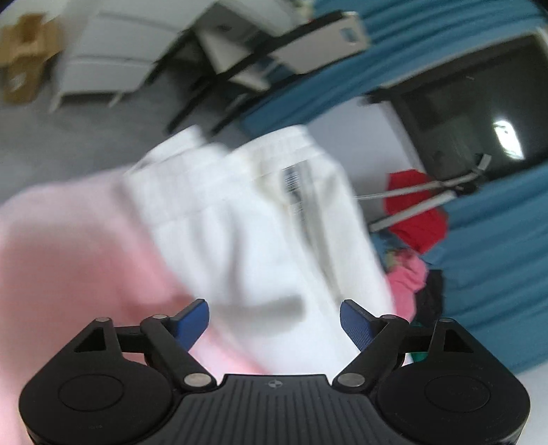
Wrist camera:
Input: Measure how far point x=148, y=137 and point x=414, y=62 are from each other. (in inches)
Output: 58.8
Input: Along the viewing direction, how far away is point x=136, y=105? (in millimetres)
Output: 1061
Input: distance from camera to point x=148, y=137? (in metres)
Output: 1.075
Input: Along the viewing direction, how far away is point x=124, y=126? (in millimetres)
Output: 974
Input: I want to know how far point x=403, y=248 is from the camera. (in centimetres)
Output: 133.7
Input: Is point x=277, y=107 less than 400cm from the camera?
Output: Yes
